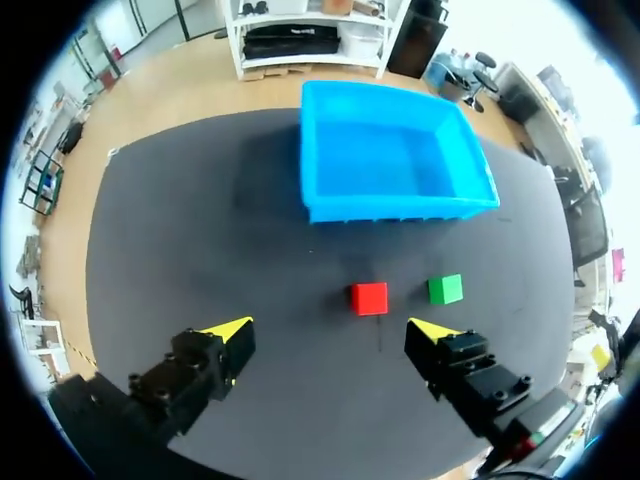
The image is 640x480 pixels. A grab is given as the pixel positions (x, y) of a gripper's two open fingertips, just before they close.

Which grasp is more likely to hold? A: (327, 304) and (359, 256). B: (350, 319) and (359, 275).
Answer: B

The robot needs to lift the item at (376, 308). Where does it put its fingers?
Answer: [[342, 298], [389, 297]]

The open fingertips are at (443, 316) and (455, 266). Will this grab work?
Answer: Yes

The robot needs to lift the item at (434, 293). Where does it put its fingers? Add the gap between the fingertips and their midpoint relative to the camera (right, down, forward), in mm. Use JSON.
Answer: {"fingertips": [[441, 308], [442, 271]], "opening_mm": 44, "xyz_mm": [136, 55, 225]}

